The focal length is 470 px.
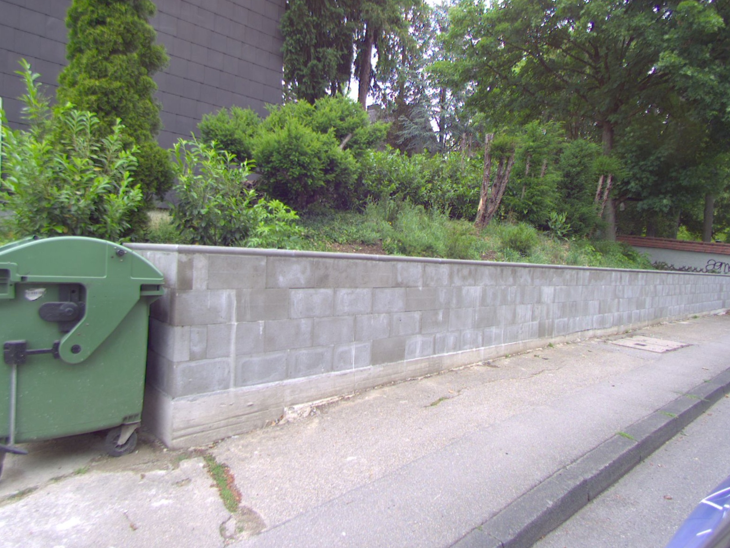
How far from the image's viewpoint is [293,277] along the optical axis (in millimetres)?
3942

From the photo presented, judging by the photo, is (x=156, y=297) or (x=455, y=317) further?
(x=455, y=317)

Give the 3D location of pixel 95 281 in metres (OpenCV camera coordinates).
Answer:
(-1.65, 0.05, 2.78)

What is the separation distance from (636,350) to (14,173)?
8.10 m

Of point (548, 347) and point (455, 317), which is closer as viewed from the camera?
point (455, 317)

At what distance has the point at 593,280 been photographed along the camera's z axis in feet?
27.0

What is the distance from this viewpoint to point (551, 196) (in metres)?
11.9

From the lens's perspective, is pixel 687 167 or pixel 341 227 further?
pixel 687 167

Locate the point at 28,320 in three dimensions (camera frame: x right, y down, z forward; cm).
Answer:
(-198, 26, 265)

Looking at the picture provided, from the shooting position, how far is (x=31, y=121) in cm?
410

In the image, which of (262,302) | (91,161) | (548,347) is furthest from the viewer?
(548,347)

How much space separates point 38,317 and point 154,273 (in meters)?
0.69

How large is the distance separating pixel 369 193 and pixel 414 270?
333 cm

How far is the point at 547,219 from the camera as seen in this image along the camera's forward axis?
12.3 metres

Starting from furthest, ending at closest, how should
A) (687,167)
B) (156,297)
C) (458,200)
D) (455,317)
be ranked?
1. (687,167)
2. (458,200)
3. (455,317)
4. (156,297)

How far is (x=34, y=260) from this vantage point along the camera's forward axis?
258 cm

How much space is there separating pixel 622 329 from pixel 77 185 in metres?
9.29

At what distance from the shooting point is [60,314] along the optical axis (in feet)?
8.70

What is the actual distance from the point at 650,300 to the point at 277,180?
8467mm

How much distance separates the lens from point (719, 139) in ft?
56.7

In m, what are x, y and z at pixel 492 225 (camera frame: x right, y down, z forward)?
(2.91, -1.07, 10.82)

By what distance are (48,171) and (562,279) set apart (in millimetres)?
6836

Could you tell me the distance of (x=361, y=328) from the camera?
4.48 meters
